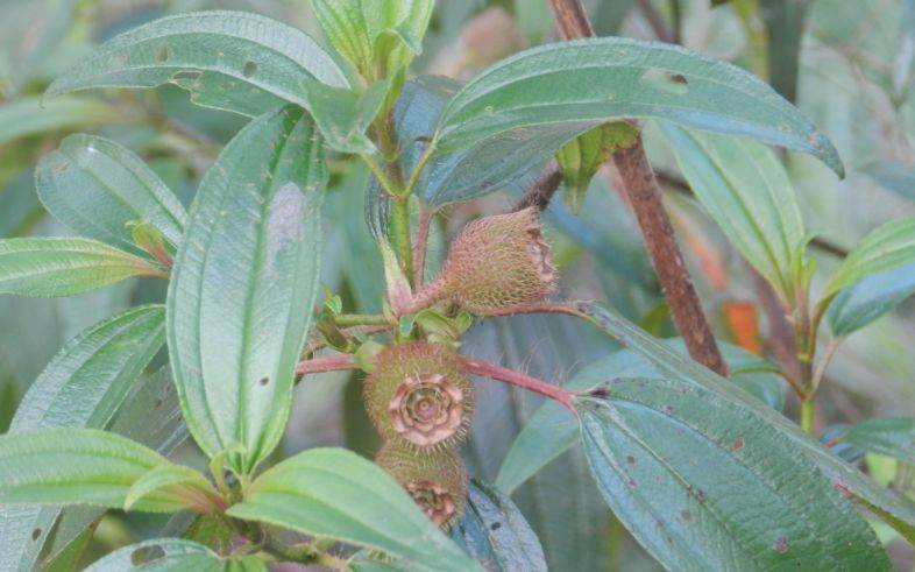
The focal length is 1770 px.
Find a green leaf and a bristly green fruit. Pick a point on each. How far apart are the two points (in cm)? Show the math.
Green leaf: at (624, 93), depth ≈ 21.1 cm
Bristly green fruit: at (419, 396), depth ≈ 21.0 cm
Offset in the image plane ≈ 4.4 cm
Depth offset = 21.1 − 21.0 = 0.1 cm
Total distance = √(offset in the image plane² + depth offset²) = √(4.4² + 0.1²) = 4.4 cm
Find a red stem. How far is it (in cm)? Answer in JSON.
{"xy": [519, 380], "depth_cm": 21.8}
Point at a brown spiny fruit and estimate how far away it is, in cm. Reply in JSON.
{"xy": [499, 263], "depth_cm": 22.1}
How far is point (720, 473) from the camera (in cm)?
21.2
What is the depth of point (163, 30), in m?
0.217
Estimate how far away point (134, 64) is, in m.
0.220
